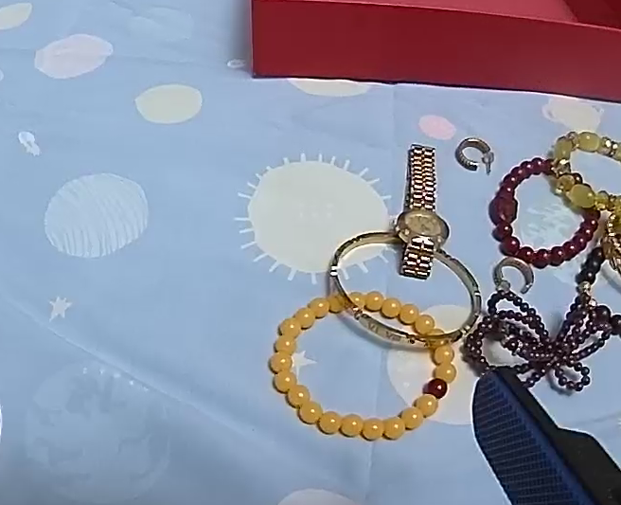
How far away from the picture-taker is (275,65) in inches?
11.76

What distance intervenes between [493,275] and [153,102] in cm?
18.7

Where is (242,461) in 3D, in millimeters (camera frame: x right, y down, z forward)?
(-21, 69, 183)

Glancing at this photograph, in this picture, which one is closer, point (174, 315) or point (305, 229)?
point (174, 315)

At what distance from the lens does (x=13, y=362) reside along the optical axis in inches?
7.66

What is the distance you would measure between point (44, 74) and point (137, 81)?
59 mm

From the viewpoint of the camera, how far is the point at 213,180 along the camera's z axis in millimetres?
257

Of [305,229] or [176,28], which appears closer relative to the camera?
[305,229]

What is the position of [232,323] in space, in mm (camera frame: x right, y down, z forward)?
(-29, 26, 215)

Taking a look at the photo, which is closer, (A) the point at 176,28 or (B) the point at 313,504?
(B) the point at 313,504

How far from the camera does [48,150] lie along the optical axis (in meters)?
0.261

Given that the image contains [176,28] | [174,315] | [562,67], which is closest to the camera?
[174,315]

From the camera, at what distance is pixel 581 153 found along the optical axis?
11.22 inches

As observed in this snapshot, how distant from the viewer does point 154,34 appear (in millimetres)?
326

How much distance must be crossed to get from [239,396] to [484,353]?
0.093 meters

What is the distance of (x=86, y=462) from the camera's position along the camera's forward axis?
17.7 centimetres

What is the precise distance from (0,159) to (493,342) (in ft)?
0.787

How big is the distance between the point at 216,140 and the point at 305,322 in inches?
4.19

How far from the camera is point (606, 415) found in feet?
0.655

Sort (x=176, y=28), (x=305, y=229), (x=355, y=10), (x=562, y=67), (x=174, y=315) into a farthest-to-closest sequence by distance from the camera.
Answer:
(x=176, y=28), (x=562, y=67), (x=355, y=10), (x=305, y=229), (x=174, y=315)

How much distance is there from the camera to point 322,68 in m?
0.302

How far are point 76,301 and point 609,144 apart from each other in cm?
27.8

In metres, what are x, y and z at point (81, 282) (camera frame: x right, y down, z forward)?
(-0.090, 0.013, 0.218)
